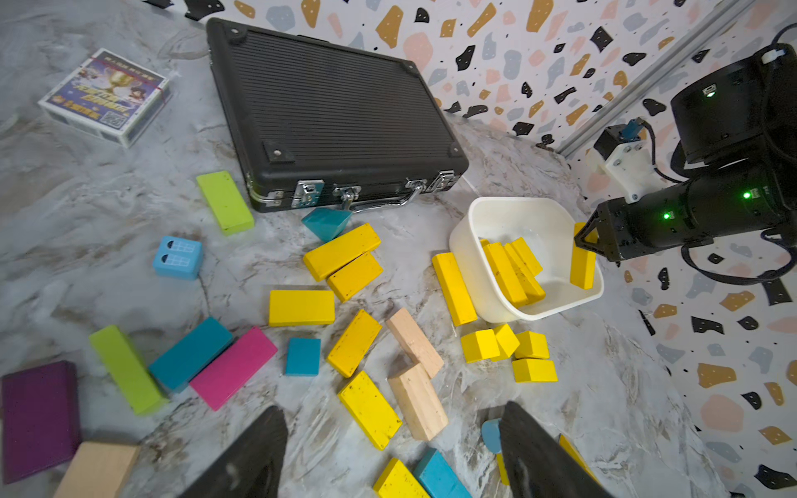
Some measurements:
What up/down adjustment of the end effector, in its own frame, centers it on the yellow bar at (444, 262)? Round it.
down by 3 inches
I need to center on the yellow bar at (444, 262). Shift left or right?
right
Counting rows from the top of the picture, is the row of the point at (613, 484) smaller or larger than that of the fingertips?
larger
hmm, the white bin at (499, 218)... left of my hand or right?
right
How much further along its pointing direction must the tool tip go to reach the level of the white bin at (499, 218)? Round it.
approx. 14 inches
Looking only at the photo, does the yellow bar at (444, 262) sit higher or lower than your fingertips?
higher
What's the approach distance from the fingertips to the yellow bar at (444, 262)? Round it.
approx. 10 inches
